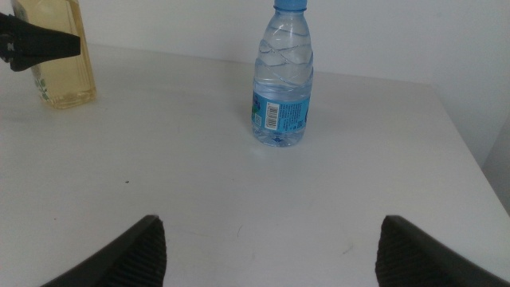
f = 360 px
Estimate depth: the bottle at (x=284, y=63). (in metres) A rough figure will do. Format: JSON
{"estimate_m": 0.37}
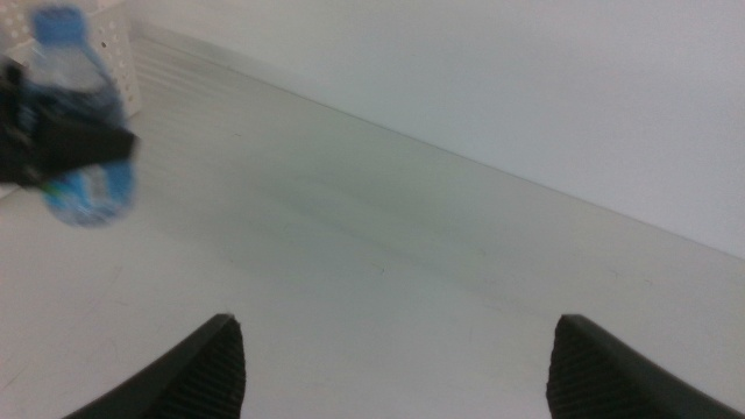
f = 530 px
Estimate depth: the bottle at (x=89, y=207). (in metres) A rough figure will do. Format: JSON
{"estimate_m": 0.37}
